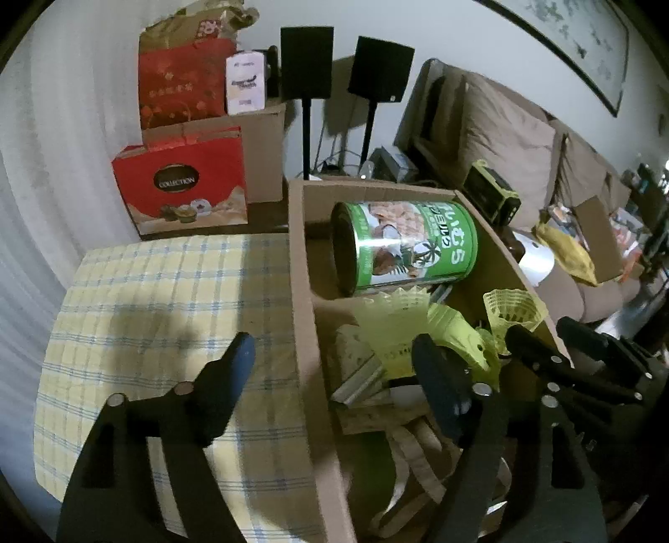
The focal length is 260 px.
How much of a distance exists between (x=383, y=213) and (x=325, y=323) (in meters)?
0.125

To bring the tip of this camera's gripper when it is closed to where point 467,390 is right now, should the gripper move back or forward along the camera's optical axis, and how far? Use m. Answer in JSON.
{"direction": "back", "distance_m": 0.060}

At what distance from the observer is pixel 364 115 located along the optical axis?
0.897 meters

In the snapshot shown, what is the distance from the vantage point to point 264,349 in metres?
0.241

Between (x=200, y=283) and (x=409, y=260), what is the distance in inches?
9.37

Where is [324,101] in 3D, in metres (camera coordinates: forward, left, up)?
(0.839, 0.028, 0.643)

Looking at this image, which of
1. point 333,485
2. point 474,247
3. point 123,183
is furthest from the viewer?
point 123,183

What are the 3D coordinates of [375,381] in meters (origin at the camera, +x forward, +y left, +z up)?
(0.171, -0.031, -0.080)

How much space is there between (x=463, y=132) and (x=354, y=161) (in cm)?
49.0

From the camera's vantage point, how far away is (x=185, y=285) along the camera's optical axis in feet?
0.913

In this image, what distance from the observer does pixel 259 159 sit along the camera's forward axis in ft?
1.954

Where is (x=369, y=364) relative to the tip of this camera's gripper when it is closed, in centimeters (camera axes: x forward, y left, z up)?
(5.1, -2.8, -3.6)

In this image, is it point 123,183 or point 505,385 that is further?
point 123,183

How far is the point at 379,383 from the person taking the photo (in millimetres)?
172

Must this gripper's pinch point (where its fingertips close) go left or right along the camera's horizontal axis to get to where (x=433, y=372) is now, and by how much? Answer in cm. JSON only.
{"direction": "right", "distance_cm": 3.8}

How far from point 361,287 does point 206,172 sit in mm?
466

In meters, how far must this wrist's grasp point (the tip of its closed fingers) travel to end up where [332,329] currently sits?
0.132

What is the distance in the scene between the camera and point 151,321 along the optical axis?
0.238 metres

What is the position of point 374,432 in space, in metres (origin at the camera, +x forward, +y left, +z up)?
(0.190, -0.037, -0.142)

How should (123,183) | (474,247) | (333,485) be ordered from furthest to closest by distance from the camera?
(123,183), (474,247), (333,485)

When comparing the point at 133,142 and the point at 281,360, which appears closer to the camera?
the point at 281,360

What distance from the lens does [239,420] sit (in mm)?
189

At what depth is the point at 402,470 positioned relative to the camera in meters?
0.144

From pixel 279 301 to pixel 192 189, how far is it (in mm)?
421

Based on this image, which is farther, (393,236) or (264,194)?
(264,194)

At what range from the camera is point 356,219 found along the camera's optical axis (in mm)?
227

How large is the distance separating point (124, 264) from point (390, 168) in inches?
34.77
